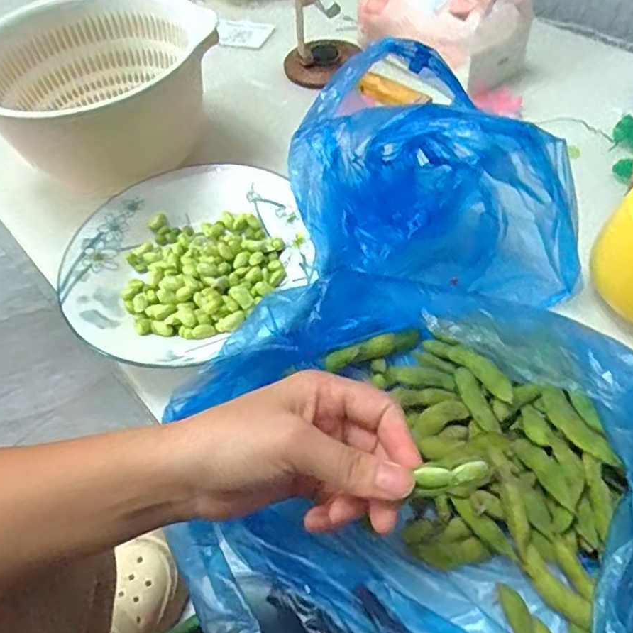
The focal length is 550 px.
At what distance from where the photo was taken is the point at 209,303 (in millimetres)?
385

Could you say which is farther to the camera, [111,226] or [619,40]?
[619,40]

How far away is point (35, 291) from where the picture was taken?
961 millimetres

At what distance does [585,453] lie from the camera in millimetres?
304

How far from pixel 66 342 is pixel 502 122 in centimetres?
77.2

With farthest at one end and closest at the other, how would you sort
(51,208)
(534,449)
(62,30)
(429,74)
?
1. (51,208)
2. (62,30)
3. (429,74)
4. (534,449)

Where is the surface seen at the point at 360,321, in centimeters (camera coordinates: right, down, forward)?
(3.0, 0.3, 37.5)

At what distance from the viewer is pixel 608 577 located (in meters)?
0.251

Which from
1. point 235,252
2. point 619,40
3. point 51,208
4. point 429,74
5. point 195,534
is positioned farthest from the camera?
point 619,40

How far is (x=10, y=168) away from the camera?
46.7cm

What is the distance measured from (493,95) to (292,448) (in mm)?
446

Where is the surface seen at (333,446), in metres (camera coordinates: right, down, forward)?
(0.007, 0.057, 0.247)

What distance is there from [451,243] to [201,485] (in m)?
0.260

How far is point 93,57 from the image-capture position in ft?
1.739

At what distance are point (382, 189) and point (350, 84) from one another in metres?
0.075

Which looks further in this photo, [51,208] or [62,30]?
[51,208]

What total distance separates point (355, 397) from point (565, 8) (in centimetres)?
86.1

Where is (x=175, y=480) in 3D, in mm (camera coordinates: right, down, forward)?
(-64, 74, 253)

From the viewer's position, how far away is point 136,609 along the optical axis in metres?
0.614

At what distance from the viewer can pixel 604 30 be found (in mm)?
834

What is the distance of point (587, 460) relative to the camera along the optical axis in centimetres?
29.9

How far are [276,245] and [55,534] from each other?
0.242 meters

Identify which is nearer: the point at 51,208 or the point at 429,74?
the point at 429,74
